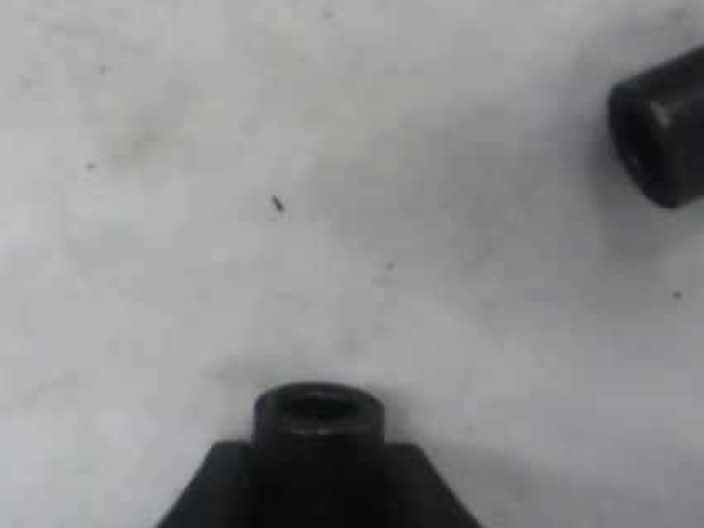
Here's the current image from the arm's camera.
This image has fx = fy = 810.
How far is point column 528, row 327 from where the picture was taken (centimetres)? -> 11.9
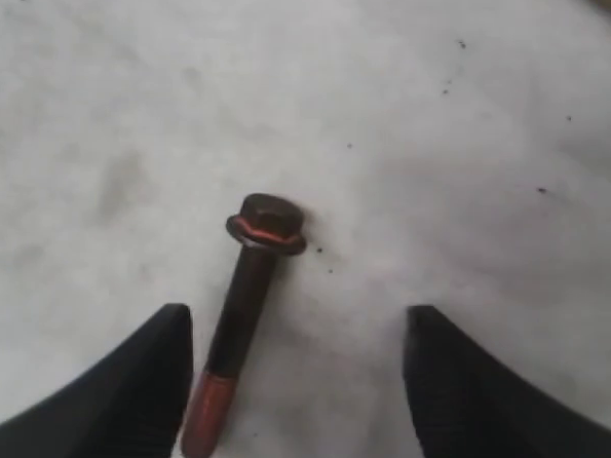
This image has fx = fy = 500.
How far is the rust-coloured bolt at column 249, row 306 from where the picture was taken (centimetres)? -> 13.0
